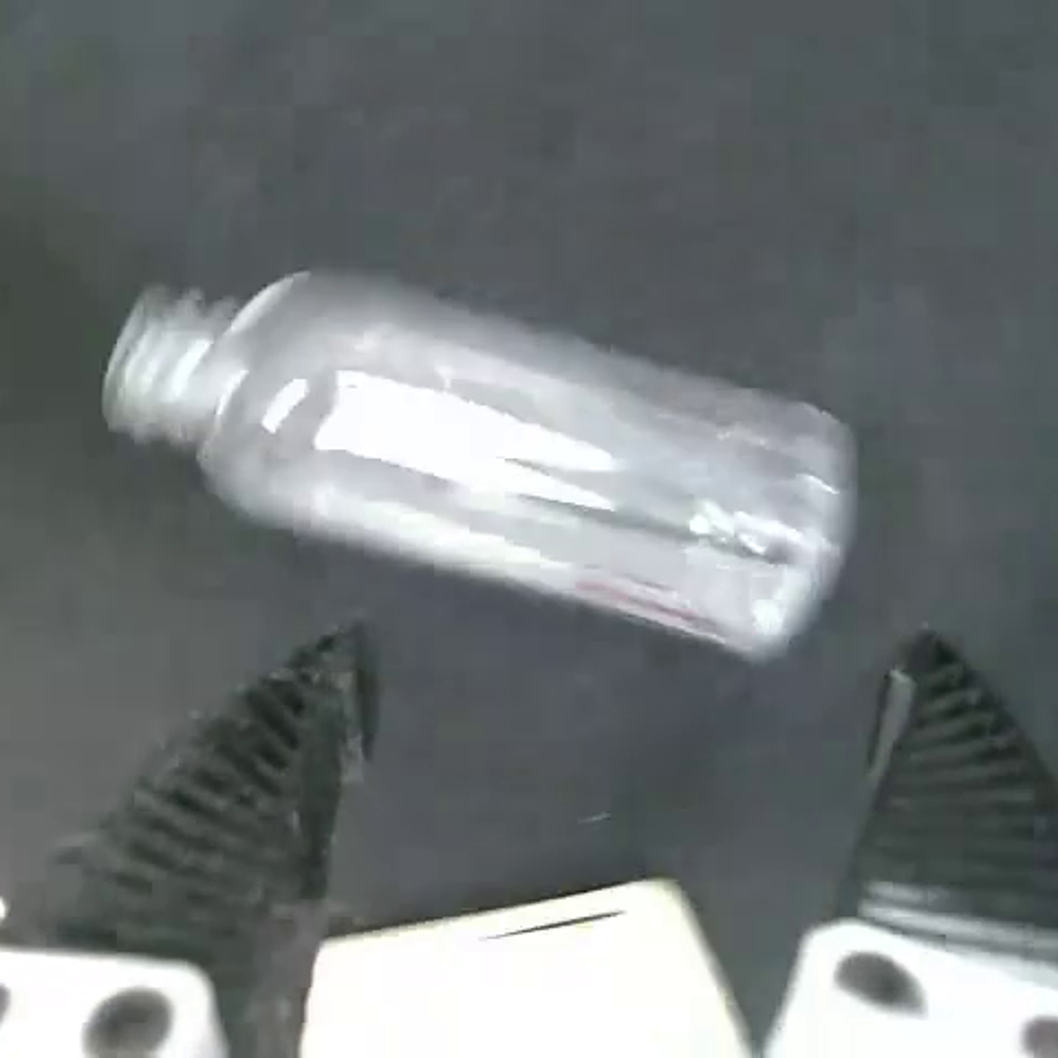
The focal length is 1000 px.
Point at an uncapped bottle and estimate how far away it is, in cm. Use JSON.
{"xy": [492, 452], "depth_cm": 18.4}
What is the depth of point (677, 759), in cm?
21.2
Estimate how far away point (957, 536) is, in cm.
18.8
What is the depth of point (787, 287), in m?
0.17
